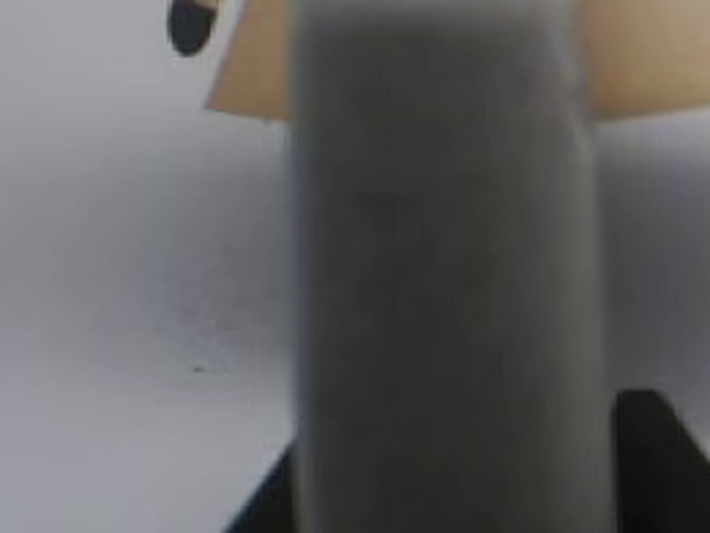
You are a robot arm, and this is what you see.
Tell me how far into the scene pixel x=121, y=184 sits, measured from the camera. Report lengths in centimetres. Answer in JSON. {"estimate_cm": 15.3}
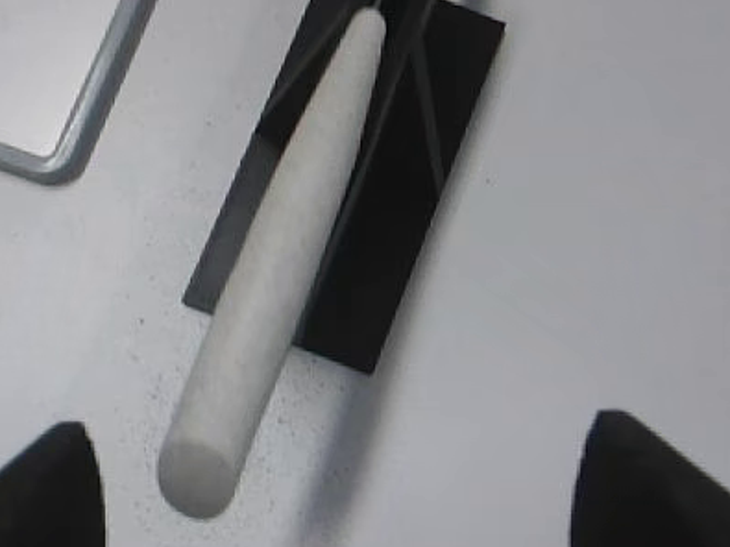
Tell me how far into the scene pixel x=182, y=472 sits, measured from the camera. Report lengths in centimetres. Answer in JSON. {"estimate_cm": 19.3}
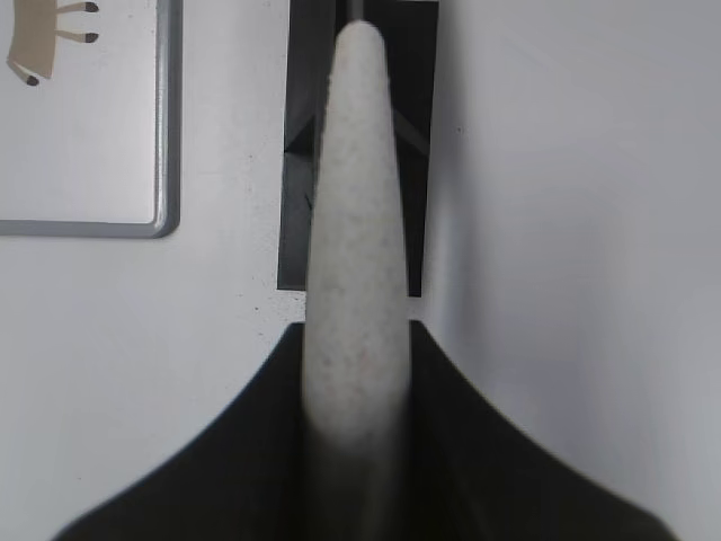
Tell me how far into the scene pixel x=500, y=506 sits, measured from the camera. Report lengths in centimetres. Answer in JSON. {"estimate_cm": 6.0}
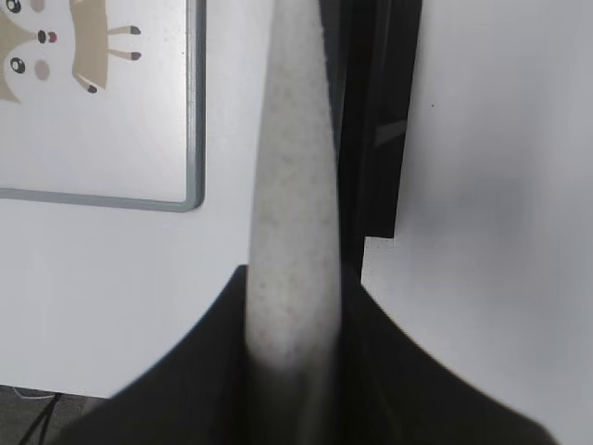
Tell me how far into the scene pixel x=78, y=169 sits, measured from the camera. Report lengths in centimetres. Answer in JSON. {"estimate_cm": 33.4}
